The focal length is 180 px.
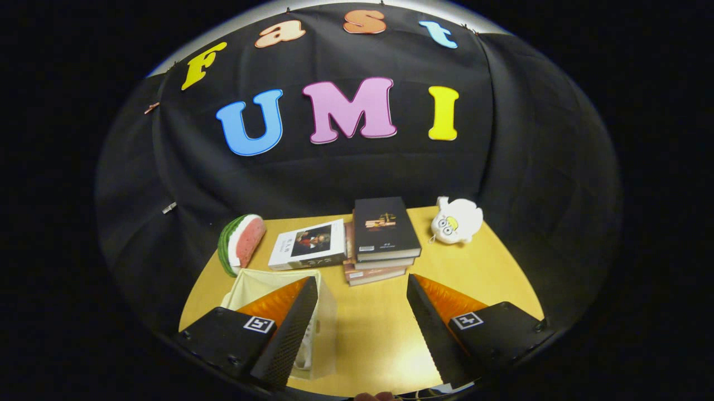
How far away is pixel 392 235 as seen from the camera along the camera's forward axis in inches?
18.81

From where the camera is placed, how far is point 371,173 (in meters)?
0.793

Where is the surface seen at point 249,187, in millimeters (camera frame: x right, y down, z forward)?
(-529, -109, 738)

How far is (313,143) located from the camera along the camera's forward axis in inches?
26.96

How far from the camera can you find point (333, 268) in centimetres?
52.3

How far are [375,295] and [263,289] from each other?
28.4cm

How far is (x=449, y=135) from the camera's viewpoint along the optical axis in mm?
735

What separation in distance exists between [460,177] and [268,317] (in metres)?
1.037

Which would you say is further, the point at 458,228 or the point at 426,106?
the point at 426,106

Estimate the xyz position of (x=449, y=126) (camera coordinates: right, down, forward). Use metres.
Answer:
(0.407, -0.439, 0.707)

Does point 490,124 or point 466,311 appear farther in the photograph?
point 490,124

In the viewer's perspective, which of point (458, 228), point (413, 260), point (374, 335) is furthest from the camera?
point (458, 228)

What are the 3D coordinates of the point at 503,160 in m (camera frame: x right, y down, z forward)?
(0.792, -0.303, 0.770)

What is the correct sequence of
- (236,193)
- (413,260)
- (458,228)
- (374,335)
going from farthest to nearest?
1. (236,193)
2. (458,228)
3. (413,260)
4. (374,335)

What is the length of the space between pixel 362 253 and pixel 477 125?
35.54 inches

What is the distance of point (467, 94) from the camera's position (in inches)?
24.01

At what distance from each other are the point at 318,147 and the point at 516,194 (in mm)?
1050

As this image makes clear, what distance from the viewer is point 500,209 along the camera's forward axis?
2.848 ft

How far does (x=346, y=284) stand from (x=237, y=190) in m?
0.704

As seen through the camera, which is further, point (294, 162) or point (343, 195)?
point (343, 195)

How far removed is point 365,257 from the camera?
0.434 metres

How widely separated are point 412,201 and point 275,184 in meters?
0.672

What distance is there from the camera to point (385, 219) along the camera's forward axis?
547 mm
